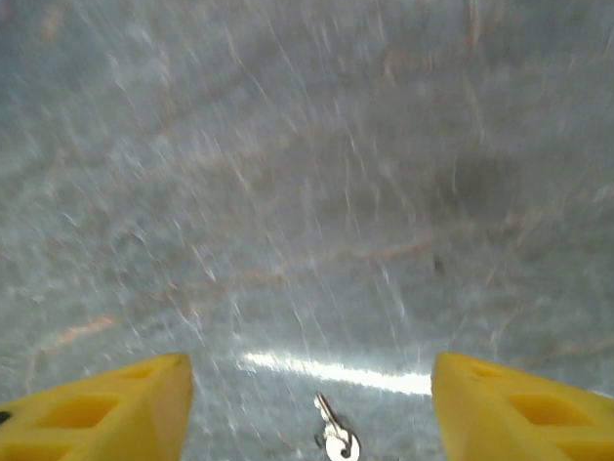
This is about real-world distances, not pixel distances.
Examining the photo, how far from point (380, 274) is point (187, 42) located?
0.449 feet

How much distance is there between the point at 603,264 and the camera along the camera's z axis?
12.2 centimetres

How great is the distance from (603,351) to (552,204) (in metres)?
0.051

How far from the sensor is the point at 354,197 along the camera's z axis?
0.152 metres

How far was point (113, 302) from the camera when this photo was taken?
0.211 m

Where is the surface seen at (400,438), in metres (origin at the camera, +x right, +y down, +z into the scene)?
(0.038, 0.084, 0.154)

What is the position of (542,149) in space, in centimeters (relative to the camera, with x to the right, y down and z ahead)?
(7.9, -2.7, 12.5)

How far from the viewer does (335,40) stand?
0.149 meters

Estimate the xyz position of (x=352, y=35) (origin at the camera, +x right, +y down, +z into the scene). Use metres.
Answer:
(0.018, -0.075, 0.146)

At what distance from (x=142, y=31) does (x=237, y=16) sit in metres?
0.055

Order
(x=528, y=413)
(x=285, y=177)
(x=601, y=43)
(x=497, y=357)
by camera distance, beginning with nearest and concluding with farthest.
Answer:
(x=528, y=413), (x=601, y=43), (x=497, y=357), (x=285, y=177)

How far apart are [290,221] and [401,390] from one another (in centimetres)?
8.2

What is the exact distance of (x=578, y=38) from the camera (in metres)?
0.119

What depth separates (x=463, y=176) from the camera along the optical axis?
0.446ft

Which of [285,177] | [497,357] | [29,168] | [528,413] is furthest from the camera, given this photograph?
[29,168]

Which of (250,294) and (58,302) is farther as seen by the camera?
(58,302)

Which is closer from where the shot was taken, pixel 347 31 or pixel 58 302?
pixel 347 31

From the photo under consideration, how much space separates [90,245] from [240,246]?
9.9 cm

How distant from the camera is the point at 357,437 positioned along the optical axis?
0.531 ft

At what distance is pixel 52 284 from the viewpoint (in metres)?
0.230

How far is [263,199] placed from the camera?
0.168m

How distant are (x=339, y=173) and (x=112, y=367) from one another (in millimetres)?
171

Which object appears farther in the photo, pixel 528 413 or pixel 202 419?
pixel 202 419
